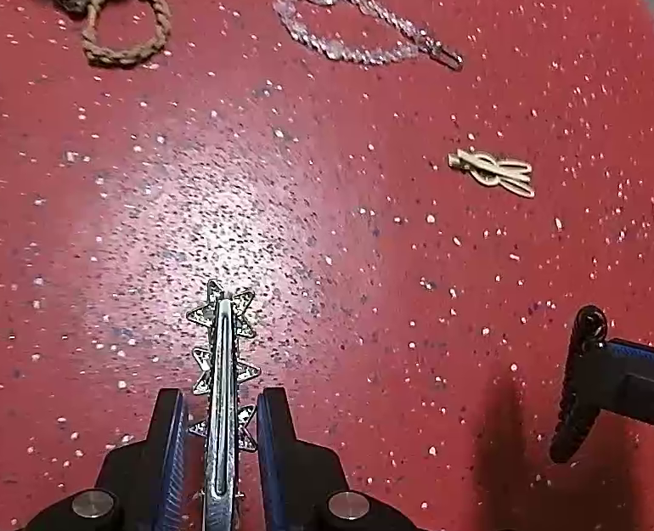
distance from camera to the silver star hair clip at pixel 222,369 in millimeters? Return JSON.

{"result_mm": 129}

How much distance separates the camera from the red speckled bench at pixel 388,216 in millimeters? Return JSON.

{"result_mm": 250}

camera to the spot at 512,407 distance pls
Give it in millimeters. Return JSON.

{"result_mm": 241}

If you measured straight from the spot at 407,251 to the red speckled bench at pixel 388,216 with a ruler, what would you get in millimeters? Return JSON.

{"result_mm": 19}

